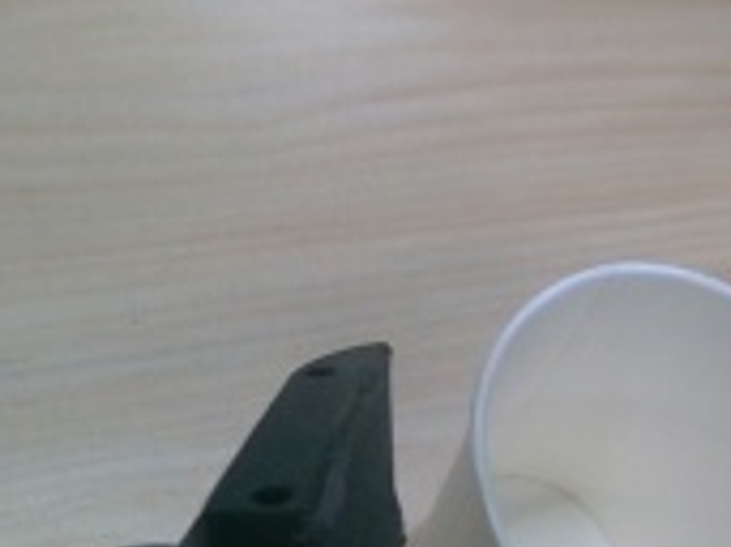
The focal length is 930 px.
what depth is the cup at (643, 489) at Roughly 212 millimeters from the viewpoint.
closest to cam between pixel (545, 425) and pixel (292, 40)? Pixel (545, 425) sits closer.
How far apart are the cup at (643, 489) and pixel (399, 352) in real space, point to point? Best guess: 75 millimeters.
Checking: how far is pixel (79, 284) from my camera right now? It's about 243 millimeters away.
How far away does pixel (399, 352) sit from the point where this was shot? Somewhere near 250 millimeters.
Measure the straight-line distance from pixel (292, 40) to pixel (126, 348). About 114 millimeters.
Estimate how far from the lens pixel (207, 292) is. 248 millimeters, roughly.
Is the camera more than 100 millimeters away from pixel (126, 348)? Yes or no? Yes.
